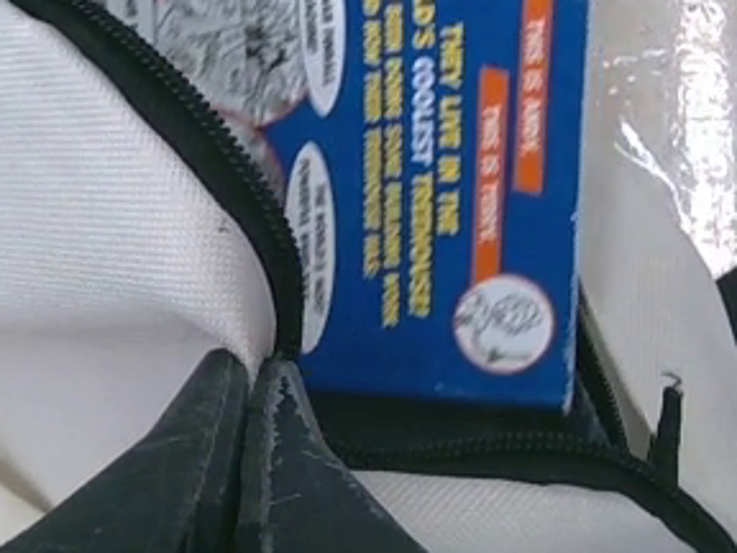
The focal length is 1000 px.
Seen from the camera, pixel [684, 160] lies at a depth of 35.8 centimetres.
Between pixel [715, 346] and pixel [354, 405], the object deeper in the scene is pixel [715, 346].
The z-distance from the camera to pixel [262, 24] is 21.8 centimetres.
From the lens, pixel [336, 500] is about 9.4 centimetres away.
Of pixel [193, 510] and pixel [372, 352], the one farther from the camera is pixel [372, 352].
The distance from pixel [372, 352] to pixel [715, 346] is 13.7 centimetres.
